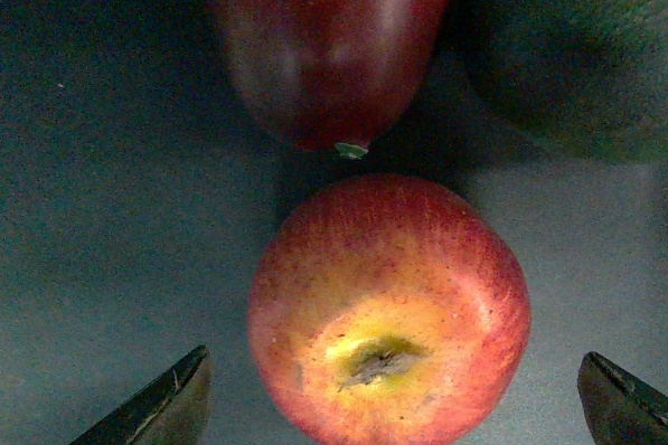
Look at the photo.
If a cover slid in from the right edge of the image, would the dark green fruit at (x=593, y=70) be hidden before or after the apple?
Answer:
before
If the arm slides the dark green fruit at (x=593, y=70) to the right in the image, does that move it toward or away from the apple?
Answer:
away from
